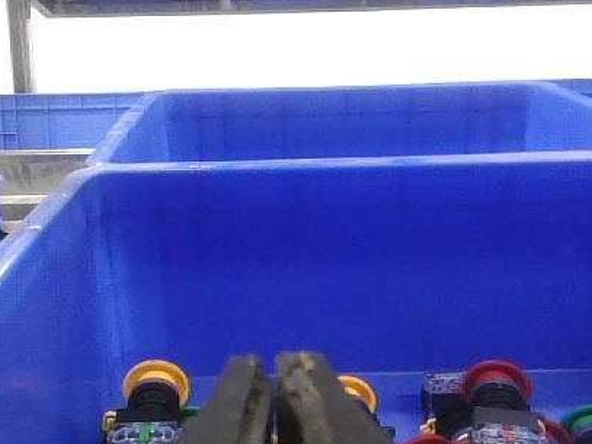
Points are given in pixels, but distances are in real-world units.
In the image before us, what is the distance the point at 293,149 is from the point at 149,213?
34.4 centimetres

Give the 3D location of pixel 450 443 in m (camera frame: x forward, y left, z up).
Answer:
(0.407, -0.087, -0.126)

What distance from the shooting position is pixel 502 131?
789 millimetres

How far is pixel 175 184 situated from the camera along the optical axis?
0.46 meters

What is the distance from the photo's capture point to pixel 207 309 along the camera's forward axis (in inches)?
19.53

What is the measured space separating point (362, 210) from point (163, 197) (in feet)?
0.43

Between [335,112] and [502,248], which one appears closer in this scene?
[502,248]

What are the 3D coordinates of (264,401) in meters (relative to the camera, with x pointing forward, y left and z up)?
(0.106, 0.005, -0.027)

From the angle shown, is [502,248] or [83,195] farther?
[502,248]

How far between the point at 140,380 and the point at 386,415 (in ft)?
0.55

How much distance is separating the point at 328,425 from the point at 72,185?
0.37 m

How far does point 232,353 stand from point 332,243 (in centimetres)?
10.9

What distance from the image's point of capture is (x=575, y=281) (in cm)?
50.0

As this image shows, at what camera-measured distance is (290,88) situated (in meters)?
0.77

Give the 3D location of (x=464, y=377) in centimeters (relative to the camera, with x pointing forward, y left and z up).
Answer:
(42.1, -9.9, -9.1)

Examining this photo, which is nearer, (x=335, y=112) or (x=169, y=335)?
(x=169, y=335)

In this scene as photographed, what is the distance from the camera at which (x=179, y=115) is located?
0.78m

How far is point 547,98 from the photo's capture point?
73.6 cm

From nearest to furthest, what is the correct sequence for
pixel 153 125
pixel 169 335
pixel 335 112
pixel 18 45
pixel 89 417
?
pixel 89 417, pixel 169 335, pixel 153 125, pixel 335 112, pixel 18 45

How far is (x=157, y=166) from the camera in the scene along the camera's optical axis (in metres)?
0.47

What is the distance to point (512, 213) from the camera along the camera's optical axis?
18.92 inches

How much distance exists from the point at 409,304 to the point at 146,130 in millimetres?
313

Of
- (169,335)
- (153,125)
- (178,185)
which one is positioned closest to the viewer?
(178,185)
